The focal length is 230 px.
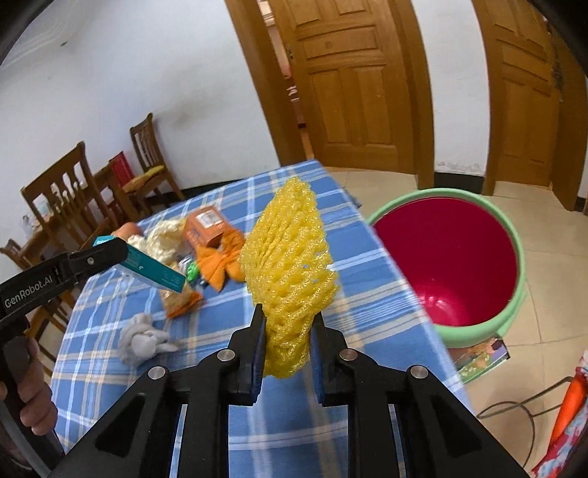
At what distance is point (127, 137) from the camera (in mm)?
1645

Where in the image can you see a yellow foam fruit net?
(289, 268)

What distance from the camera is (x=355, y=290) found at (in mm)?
207

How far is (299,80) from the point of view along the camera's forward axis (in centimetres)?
136.4

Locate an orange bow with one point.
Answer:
(220, 267)

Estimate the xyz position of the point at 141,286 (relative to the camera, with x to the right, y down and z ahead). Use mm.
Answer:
(-232, 70, 291)

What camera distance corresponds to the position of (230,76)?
3.717ft

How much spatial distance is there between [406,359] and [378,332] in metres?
0.03

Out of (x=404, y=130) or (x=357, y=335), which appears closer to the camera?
(x=357, y=335)

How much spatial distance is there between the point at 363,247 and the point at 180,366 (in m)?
0.23

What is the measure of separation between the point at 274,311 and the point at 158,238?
0.765ft

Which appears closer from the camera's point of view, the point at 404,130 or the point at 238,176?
the point at 404,130

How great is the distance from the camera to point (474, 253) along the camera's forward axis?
30.3 cm

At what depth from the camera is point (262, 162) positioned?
1.53 m

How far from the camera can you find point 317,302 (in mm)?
103

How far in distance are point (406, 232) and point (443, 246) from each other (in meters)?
0.08

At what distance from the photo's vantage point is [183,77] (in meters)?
1.18

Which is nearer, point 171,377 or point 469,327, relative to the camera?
point 171,377

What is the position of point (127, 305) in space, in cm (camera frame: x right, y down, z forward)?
(-24.5, 9.5, 26.5)
